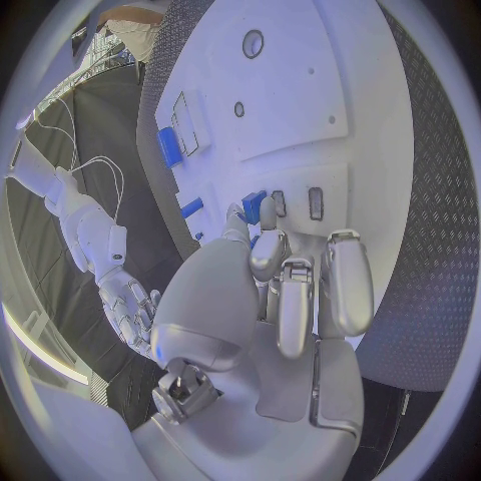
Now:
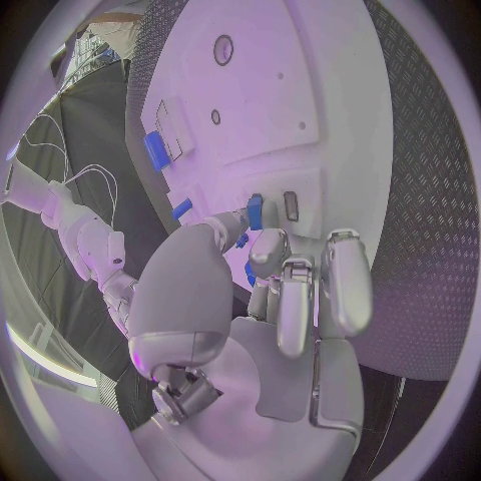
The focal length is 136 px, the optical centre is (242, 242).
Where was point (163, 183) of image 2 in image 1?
[172, 183]
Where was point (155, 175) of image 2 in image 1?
[165, 174]
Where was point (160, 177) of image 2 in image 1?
[170, 176]
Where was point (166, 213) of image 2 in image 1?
[172, 215]
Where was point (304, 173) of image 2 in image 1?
[331, 169]
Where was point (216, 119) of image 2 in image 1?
[240, 112]
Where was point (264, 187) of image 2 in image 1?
[285, 184]
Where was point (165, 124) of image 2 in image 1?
[182, 118]
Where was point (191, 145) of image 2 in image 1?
[208, 141]
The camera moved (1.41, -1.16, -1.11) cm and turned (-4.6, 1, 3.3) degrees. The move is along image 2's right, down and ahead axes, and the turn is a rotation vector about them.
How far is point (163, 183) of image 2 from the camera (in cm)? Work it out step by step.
Same point in image 1: (172, 183)
Lens distortion: too large to triangulate
Estimated depth ≈ 31.2 cm
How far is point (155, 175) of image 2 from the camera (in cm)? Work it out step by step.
Same point in image 1: (165, 174)
Lens distortion: too large to triangulate
Estimated depth ≈ 32.4 cm
